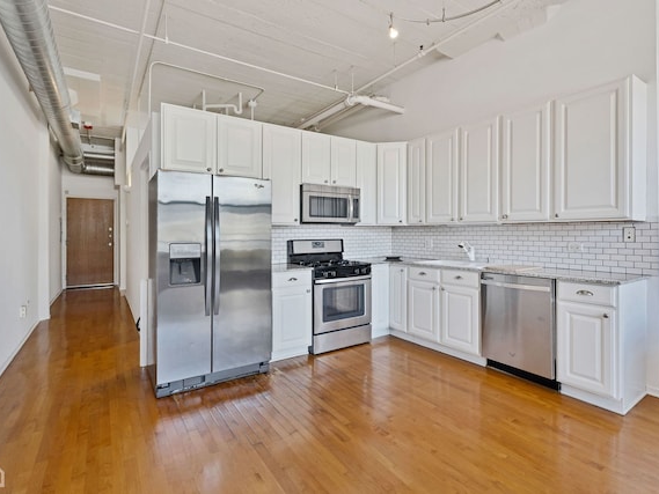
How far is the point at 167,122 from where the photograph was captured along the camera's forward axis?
3230 millimetres

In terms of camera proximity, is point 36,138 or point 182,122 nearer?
point 182,122

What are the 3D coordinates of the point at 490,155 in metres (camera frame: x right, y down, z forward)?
(1.60, -0.91, 3.53)

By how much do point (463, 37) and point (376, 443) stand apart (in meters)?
3.90

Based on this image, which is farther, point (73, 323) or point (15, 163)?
point (73, 323)

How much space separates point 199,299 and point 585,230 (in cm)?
340

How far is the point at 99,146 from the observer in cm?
820

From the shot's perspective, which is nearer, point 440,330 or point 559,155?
point 559,155

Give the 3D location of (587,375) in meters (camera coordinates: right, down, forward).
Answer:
(1.91, 0.95, 2.60)

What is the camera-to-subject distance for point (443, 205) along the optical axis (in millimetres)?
4058

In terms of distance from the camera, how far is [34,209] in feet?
16.6

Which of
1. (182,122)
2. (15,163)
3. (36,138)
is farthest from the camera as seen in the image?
(36,138)

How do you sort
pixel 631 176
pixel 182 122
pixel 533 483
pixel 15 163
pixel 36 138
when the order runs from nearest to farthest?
1. pixel 533 483
2. pixel 631 176
3. pixel 182 122
4. pixel 15 163
5. pixel 36 138

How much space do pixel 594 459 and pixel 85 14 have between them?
5.14 metres

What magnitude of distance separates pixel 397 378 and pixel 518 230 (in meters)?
1.96

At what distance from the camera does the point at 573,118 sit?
289 centimetres

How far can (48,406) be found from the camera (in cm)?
274

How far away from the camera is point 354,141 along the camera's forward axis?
4.51m

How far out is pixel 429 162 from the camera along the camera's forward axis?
165 inches

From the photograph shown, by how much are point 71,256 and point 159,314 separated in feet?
23.1

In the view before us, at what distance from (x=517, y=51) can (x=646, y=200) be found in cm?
190

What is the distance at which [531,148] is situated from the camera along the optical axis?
3.19 m

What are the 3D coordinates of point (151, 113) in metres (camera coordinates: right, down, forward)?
(-1.69, -1.26, 3.47)
